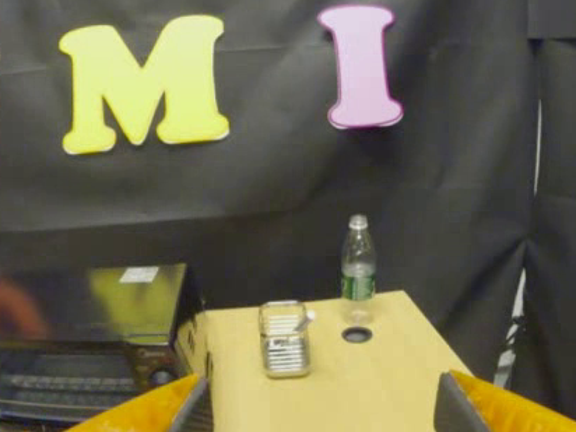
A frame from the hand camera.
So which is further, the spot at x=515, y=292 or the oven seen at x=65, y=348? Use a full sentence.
Between the spot at x=515, y=292 and the oven seen at x=65, y=348, the more distant from the lens is the spot at x=515, y=292.

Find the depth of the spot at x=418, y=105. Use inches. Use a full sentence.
In this image, the depth of the spot at x=418, y=105 is roughly 38 inches.

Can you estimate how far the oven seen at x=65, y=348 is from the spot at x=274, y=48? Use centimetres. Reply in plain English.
Straight-line distance, the spot at x=274, y=48 to the oven seen at x=65, y=348: 77 centimetres.

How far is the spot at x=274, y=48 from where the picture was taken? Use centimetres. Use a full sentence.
The depth of the spot at x=274, y=48 is 90 centimetres.

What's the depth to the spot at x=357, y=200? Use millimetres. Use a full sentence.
The spot at x=357, y=200 is at a depth of 1003 millimetres.

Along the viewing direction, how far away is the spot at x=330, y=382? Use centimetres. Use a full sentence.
Relative to the camera, the spot at x=330, y=382 sits at a depth of 63 centimetres.

